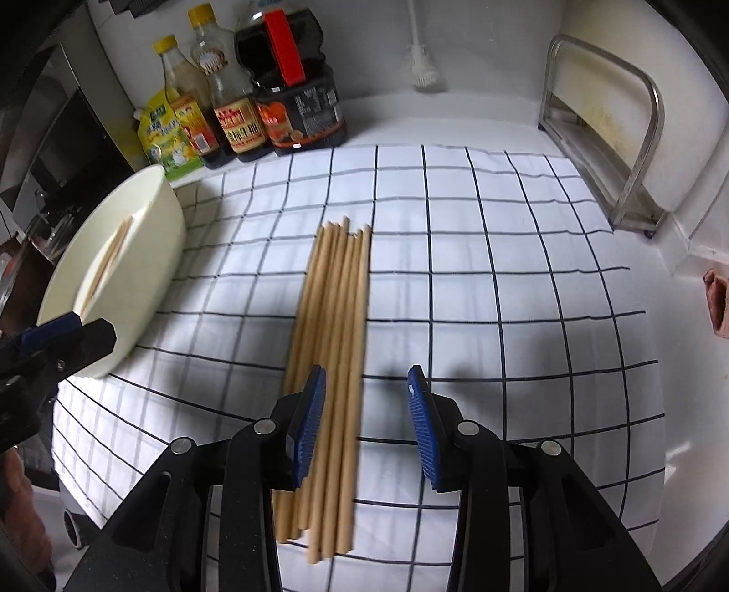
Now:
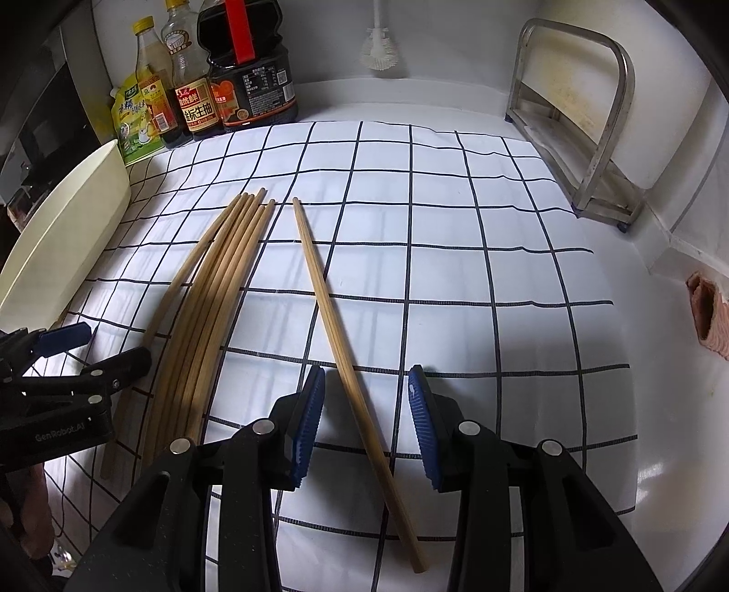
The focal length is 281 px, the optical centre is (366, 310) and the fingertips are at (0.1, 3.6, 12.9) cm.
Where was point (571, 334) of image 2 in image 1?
[616, 340]
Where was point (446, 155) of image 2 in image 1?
[504, 180]
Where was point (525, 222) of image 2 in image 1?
[577, 245]
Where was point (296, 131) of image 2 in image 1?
[360, 156]
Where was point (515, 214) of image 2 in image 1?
[568, 238]
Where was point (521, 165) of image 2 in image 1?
[565, 185]
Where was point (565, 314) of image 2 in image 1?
[611, 324]
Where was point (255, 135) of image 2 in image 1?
[318, 158]
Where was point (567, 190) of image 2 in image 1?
[604, 207]
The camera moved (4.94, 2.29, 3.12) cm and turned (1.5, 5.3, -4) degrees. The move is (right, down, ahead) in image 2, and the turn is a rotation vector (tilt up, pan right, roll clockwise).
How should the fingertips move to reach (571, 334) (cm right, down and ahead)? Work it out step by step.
Match in image 1: (616, 340)
Lens distortion: too large to triangulate
Estimated depth ~ 11.8 cm
Right of the camera ~ 10.8 cm
Down from the camera ~ 1.3 cm
From the fingertips = (right, down, depth) - fingertips = (10.8, 1.3, 11.8) - (0.1, 3.6, 12.9) = (10.7, -2.3, -1.1) cm
Between the fingers? no
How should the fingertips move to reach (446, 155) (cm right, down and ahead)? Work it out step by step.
Match in image 1: (504, 180)
Lens distortion: large, but it has little effect on this depth
Corrected for the turn = (504, 180) rotated by (-1.5, -5.3, 4) degrees = (480, 202)
Parallax in y = 202 - 155 = 47 px
Pixels from centre = 202 - 310 = -108 px
Depth = (focal length * move down - pixels from centre * move ahead) / parallax = (281 * 2.29 - (-108) * 3.12) / 47 = (643.49 - (-336.96)) / 47 = 980.45 / 47 = 20.9 cm
Right of the camera ~ 7.0 cm
Down from the camera ~ -13.4 cm
From the fingertips = (right, down, depth) - fingertips = (7.0, -13.4, 20.9) - (0.1, 3.6, 12.9) = (6.9, -17.0, 8.0) cm
Between the fingers? no
